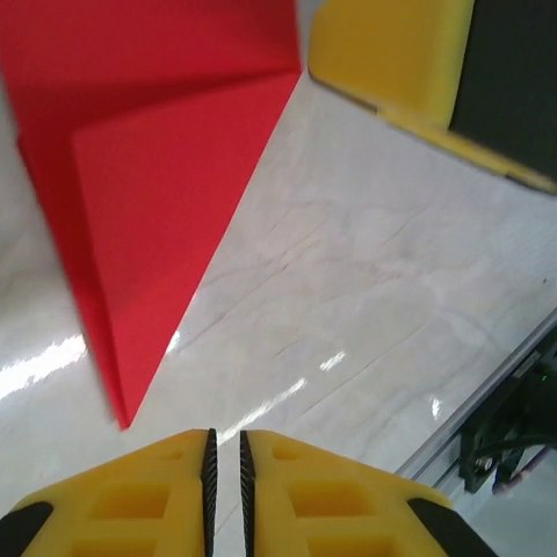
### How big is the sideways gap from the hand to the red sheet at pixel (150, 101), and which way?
About 21 millimetres left, I think.

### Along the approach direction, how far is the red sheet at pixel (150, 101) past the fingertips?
69 millimetres ahead.

